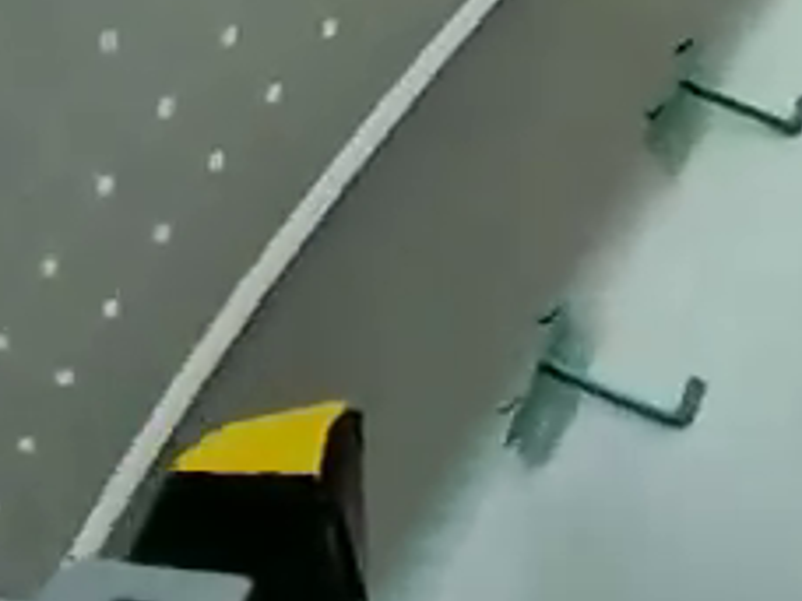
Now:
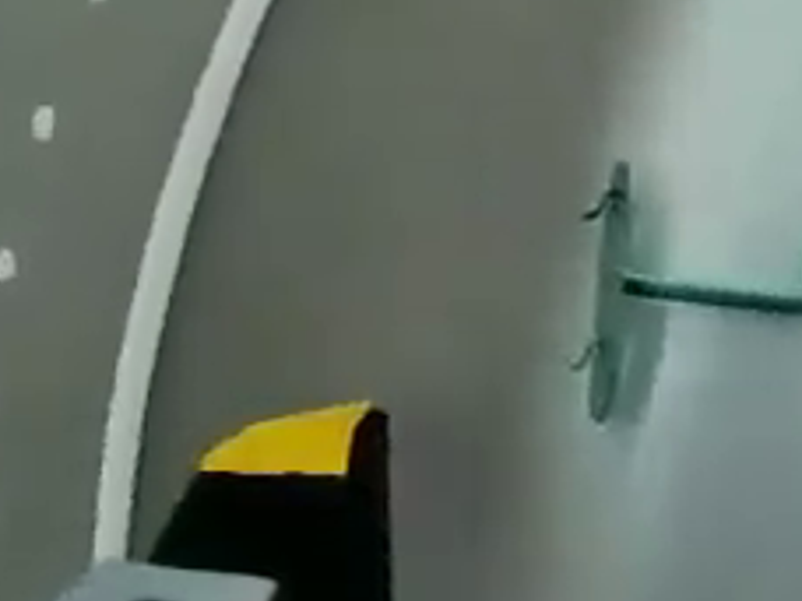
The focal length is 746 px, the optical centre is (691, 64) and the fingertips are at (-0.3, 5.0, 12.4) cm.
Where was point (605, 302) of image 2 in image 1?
[537, 376]
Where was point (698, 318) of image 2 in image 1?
[599, 408]
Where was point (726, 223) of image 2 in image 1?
[636, 354]
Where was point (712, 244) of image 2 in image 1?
[620, 364]
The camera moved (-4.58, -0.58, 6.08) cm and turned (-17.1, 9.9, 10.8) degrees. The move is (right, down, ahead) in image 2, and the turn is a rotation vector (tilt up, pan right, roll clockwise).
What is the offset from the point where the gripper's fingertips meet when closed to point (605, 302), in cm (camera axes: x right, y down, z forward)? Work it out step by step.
In image 1: (537, 376)
Lens distortion: significant, but it mostly cancels in the depth
With the camera's turn undone = (537, 376) rotated by (17.1, -9.9, -10.8) degrees = (455, 179)
Parallax in x = 455 - 605 = -150 px
Pixels from centre = 455 - 691 = -236 px
Depth = (focal length * move right - pixels from centre * move ahead) / parallax = (746 * (-4.58) - (-236) * 6.08) / (-150) = (-3416.68 - (-1434.88)) / (-150) = -1981.8 / (-150) = 13.2 cm
Right of the camera ~ -1.6 cm
Down from the camera ~ 4.4 cm
Offset = (right, down, depth) - fingertips = (-1.6, 4.4, 13.2) - (-0.3, 5.0, 12.4) = (-1.3, -0.6, 0.8) cm
Would closing now pinch that exact spot? maybe
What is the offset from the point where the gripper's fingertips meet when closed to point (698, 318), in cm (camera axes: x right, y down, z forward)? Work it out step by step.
In image 1: (599, 408)
Lens distortion: significant, but it mostly cancels in the depth
With the camera's turn undone = (599, 408) rotated by (17.1, -9.9, -10.8) degrees = (521, 193)
Parallax in x = 521 - 698 = -177 px
Pixels from centre = 521 - 691 = -170 px
Depth = (focal length * move right - pixels from centre * move ahead) / parallax = (746 * (-4.58) - (-170) * 6.08) / (-177) = (-3416.68 - (-1033.6)) / (-177) = -2383.08 / (-177) = 13.5 cm
Right of the camera ~ 0.1 cm
Down from the camera ~ 4.8 cm
Offset = (right, down, depth) - fingertips = (0.1, 4.8, 13.5) - (-0.3, 5.0, 12.4) = (0.4, -0.2, 1.1) cm
Would closing now pinch that exact spot? maybe
